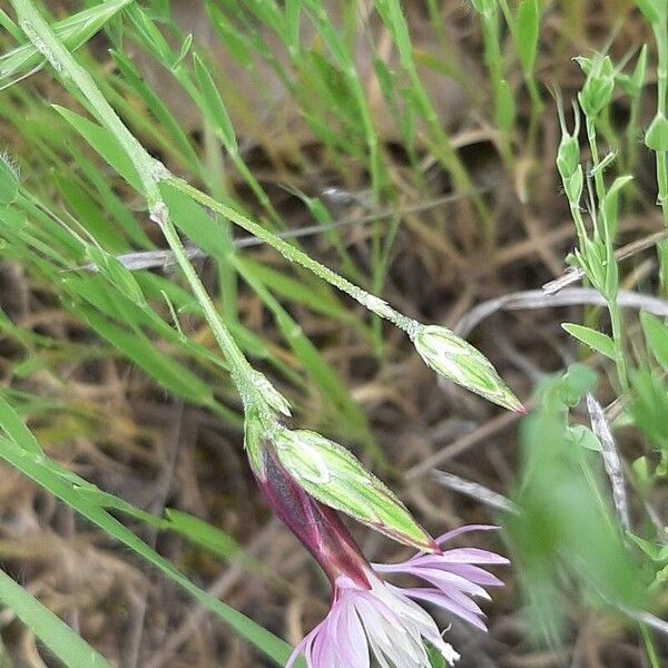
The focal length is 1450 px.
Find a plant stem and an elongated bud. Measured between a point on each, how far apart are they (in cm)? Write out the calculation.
Plant stem: pixel (298, 257), depth ~ 11.5 cm
Elongated bud: pixel (347, 485), depth ~ 11.2 cm
Gap in the image plane ~ 1.8 cm
Depth gap = 11.5 - 11.2 = 0.3 cm
Total distance = sqrt(gap in the image plane**2 + depth gap**2) = sqrt(1.8**2 + 0.3**2) = 1.8 cm
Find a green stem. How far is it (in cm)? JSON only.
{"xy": [618, 343], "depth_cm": 12.2}
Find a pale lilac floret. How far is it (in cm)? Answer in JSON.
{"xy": [451, 576], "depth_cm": 12.5}
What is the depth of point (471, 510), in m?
0.178
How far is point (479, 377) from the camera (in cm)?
11.4
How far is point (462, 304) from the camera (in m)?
0.185
